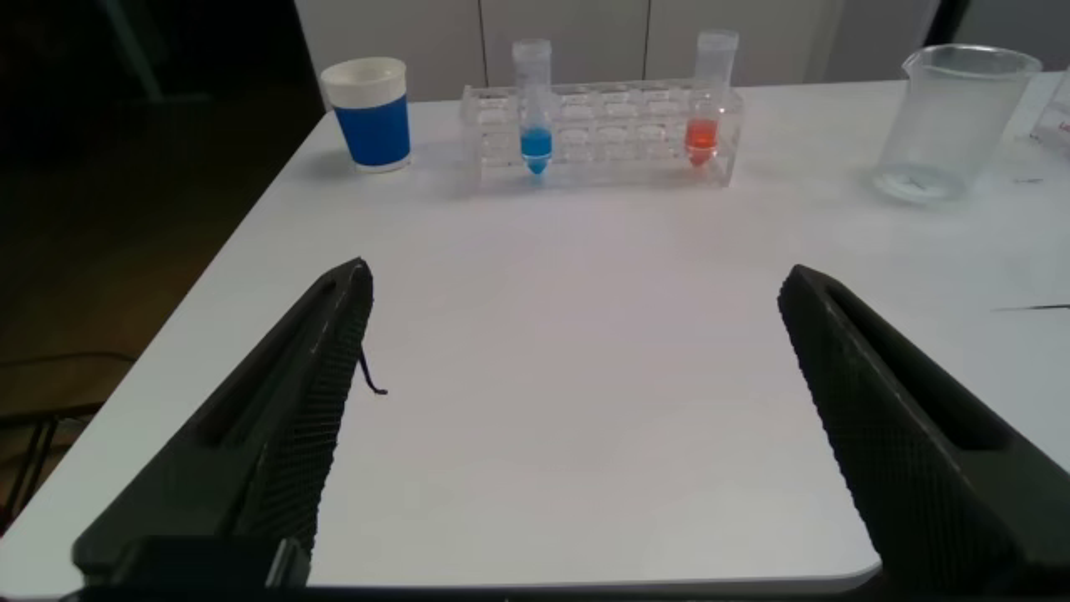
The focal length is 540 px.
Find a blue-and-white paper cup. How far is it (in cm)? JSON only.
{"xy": [361, 81], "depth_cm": 51.9}
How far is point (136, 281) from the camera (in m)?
1.75
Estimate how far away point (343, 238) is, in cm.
45.2
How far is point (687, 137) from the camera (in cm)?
47.2
